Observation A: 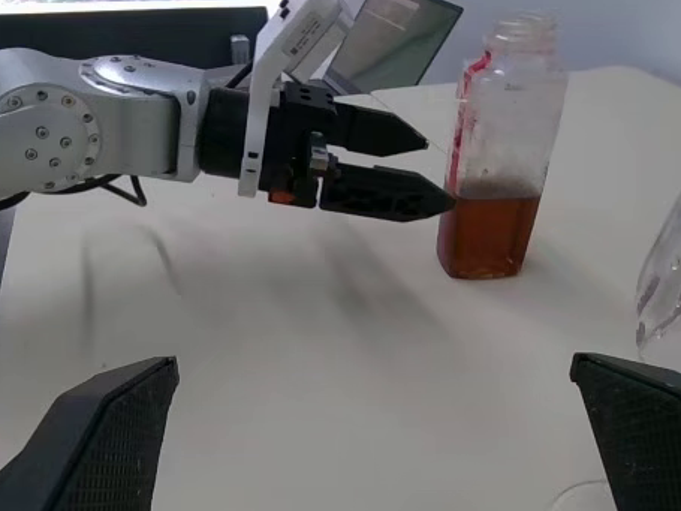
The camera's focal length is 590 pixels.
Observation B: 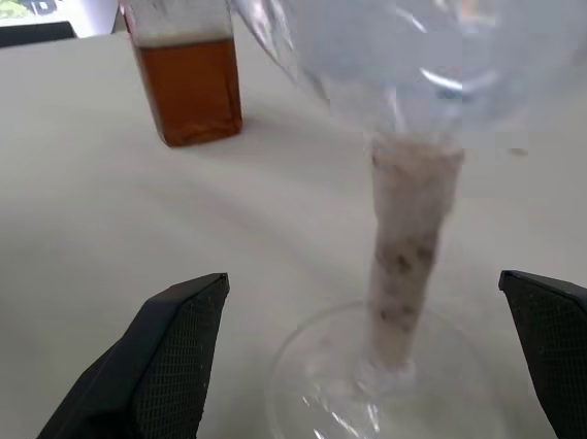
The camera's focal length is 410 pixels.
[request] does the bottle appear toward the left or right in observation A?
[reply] Right
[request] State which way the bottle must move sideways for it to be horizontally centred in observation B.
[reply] Right
